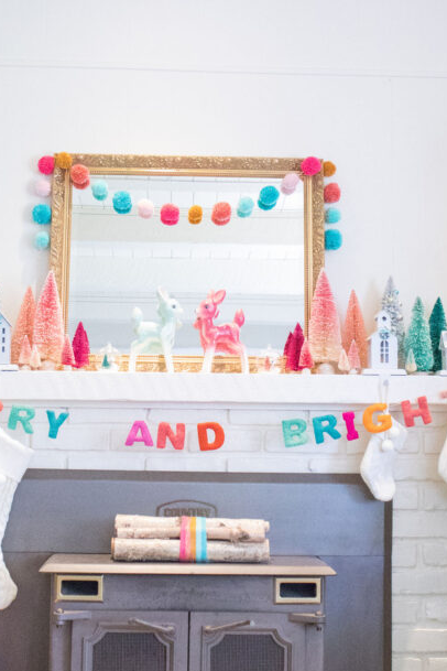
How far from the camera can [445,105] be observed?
3.39 m

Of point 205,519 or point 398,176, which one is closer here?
point 205,519

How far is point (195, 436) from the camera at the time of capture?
3072 millimetres

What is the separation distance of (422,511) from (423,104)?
1.60m

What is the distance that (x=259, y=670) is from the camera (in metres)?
2.70

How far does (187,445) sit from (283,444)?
0.35 metres

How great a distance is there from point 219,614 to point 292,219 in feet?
4.89

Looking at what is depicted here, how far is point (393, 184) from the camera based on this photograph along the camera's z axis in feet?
10.9

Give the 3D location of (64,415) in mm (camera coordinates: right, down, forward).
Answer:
(-568, 287, 2951)

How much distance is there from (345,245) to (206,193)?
58 centimetres

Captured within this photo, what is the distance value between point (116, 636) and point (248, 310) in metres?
1.26

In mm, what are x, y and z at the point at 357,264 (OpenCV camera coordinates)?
(520, -273, 3284)

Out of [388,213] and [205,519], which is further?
[388,213]

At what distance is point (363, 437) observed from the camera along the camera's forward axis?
311 cm

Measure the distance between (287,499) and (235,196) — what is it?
1.17m

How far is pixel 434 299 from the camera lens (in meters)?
3.29

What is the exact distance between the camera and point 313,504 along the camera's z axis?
3.03 metres

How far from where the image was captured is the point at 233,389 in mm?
2948

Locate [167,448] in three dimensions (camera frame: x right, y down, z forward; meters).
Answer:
(-0.21, 0.42, 3.06)

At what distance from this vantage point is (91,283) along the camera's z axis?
10.3ft
